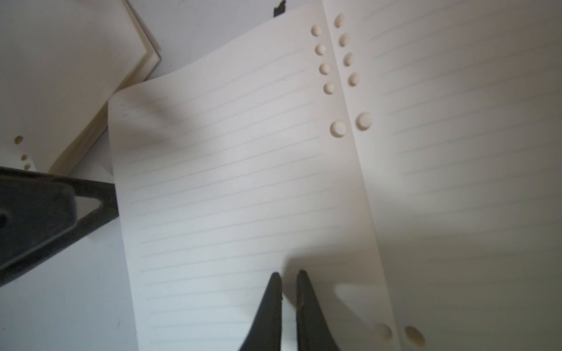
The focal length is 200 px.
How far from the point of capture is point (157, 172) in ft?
0.41

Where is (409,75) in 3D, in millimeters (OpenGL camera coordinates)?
(58, 41, -89)

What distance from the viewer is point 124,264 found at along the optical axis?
0.13 m

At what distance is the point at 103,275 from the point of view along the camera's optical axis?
0.443 feet

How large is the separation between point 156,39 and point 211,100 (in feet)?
0.22

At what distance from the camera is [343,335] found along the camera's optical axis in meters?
0.09

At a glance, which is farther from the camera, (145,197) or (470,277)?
(145,197)

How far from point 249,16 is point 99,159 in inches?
5.47

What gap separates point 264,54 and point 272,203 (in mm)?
77

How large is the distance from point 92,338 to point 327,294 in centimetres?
16.6

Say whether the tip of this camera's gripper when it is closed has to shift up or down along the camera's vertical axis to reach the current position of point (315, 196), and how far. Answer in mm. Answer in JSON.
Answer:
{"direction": "up", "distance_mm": 40}

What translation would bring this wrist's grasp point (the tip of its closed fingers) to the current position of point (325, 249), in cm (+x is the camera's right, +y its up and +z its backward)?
(2.1, 1.6, -0.1)

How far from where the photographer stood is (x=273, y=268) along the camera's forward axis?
0.10 metres

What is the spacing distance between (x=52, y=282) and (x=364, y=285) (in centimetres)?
22.3

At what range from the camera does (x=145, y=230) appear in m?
0.12

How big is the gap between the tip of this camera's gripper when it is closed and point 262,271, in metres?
0.01

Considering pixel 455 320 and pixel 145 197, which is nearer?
pixel 455 320

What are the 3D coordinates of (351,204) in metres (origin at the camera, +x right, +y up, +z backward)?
(0.033, -0.013, -0.093)

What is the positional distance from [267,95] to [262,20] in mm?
42

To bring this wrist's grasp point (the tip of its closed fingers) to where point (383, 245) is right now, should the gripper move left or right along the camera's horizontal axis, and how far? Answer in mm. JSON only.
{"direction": "right", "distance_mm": 46}

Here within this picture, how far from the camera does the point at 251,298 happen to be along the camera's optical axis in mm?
105

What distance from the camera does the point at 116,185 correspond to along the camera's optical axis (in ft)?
0.44

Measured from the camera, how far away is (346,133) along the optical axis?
0.10 m

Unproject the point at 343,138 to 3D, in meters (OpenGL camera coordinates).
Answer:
(0.030, 0.016, -0.095)

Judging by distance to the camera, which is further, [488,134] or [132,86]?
[132,86]
